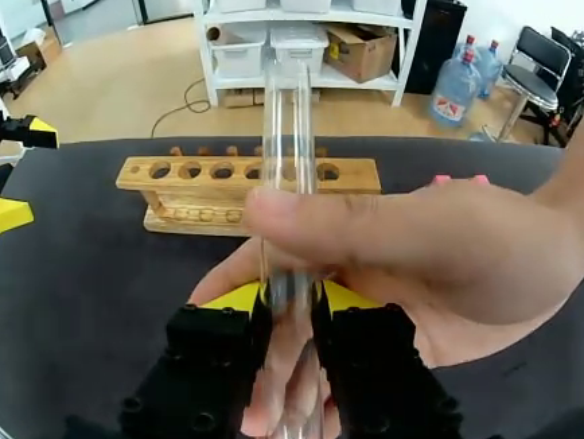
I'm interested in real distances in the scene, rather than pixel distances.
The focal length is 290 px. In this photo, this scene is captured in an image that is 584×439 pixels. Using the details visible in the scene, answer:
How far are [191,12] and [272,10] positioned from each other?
2213 millimetres

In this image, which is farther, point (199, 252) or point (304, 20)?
point (304, 20)

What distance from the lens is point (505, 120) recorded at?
1.603m

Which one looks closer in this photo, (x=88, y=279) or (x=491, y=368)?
(x=491, y=368)

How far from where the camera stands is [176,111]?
5.226 feet

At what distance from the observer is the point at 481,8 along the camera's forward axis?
1.251m

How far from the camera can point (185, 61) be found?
191.9cm

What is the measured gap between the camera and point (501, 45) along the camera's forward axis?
4.803 ft

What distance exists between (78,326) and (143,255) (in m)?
0.120

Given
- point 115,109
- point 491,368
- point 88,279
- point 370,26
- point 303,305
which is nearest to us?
point 303,305

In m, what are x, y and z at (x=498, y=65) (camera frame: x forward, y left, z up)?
(1.426, -1.510, 1.054)

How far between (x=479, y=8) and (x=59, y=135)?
3.207 metres

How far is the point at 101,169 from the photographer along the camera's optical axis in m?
0.343

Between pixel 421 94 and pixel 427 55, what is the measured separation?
315 mm

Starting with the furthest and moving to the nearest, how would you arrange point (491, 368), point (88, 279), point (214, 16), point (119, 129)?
point (119, 129)
point (214, 16)
point (88, 279)
point (491, 368)

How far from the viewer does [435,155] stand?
1.205 feet

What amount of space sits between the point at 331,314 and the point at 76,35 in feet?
15.053

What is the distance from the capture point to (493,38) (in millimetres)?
1433

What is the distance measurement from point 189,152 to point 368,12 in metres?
1.313

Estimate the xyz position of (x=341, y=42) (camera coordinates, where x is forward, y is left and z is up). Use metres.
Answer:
(1.324, -0.269, 0.962)

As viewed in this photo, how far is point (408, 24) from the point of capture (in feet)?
3.678

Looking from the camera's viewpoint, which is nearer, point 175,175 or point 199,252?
point 175,175

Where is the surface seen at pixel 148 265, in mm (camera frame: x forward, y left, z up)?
(279, 154, -55)
